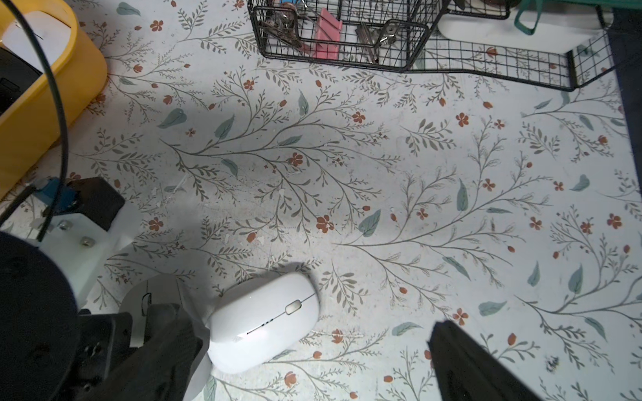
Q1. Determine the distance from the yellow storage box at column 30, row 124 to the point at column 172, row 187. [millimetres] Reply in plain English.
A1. My estimate is 140 mm.

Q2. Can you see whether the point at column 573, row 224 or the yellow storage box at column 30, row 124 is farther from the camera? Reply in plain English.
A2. The point at column 573, row 224 is the farther one.

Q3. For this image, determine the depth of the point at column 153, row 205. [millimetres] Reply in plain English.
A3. Maybe 288 mm.

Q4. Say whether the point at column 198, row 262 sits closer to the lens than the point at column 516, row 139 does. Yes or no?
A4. Yes

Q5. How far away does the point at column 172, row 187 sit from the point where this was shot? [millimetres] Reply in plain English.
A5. Approximately 293 mm.

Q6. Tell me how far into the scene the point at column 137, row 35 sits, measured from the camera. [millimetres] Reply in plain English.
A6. Around 324 mm.

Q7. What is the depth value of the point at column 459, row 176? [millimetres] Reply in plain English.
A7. 317 mm, roughly.

